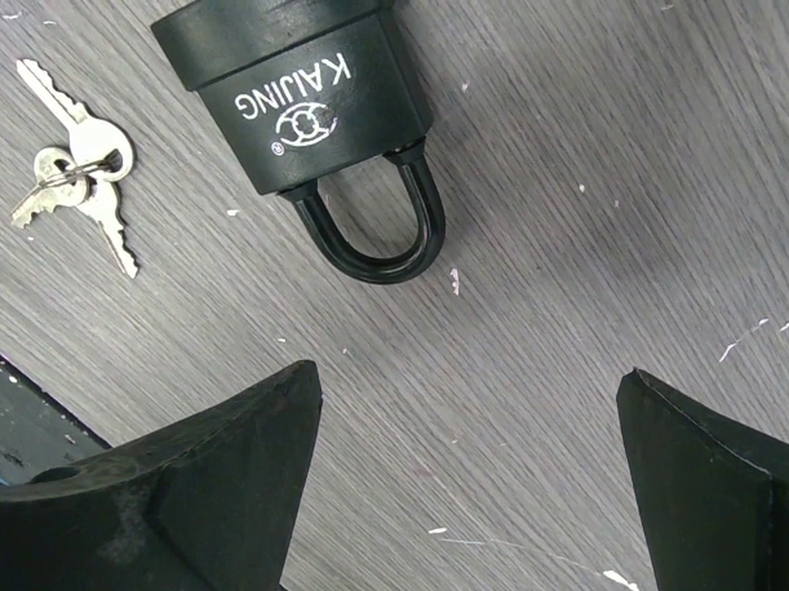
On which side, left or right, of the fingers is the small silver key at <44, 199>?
left
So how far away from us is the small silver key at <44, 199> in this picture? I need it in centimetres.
approximately 18.3 cm
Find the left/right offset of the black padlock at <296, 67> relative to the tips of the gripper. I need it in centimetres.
4.1 cm left
